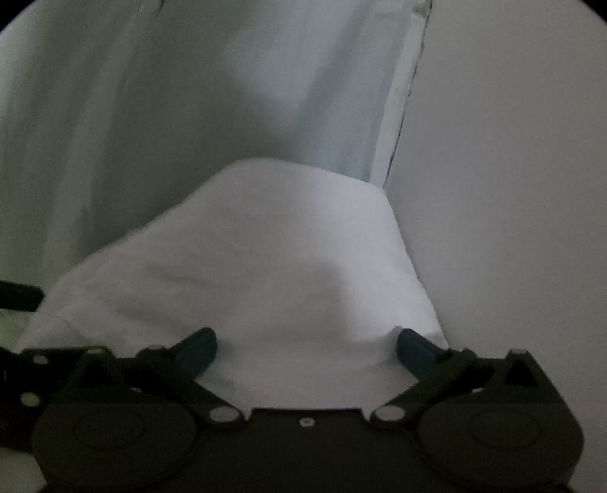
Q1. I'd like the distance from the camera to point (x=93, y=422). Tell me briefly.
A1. About 4cm from the camera.

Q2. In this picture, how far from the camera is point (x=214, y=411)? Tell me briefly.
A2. That's 5cm.

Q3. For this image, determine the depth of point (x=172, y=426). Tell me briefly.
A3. About 5cm.

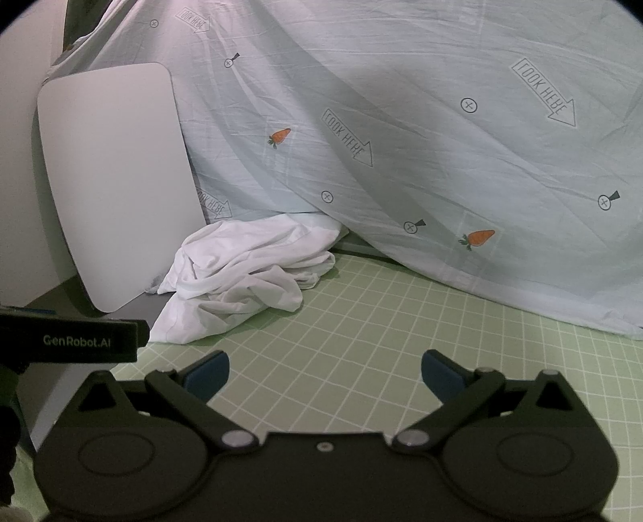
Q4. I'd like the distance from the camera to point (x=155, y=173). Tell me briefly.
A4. About 58cm from the camera.

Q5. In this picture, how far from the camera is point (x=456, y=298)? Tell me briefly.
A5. That's 50cm.

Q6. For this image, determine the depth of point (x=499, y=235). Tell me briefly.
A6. About 44cm.

